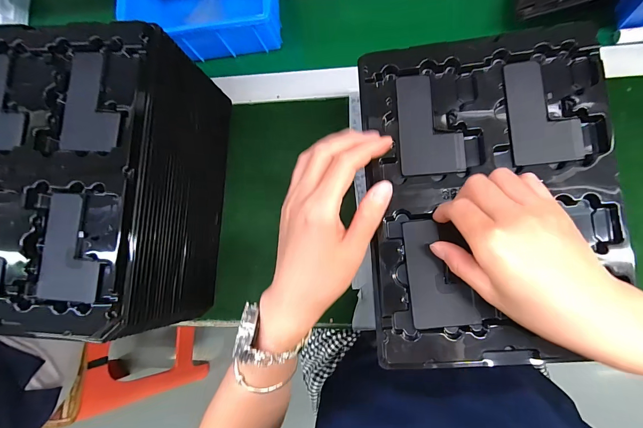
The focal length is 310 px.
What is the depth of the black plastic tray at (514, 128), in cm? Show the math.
Endpoints: (497, 34), (497, 365)
Actual size ~ 29.2 cm
Apparent size = 365 - 34 = 331 px
Distance from the camera = focal length * actual size / apparent size = 310 * 29.2 / 331 = 27.3 cm
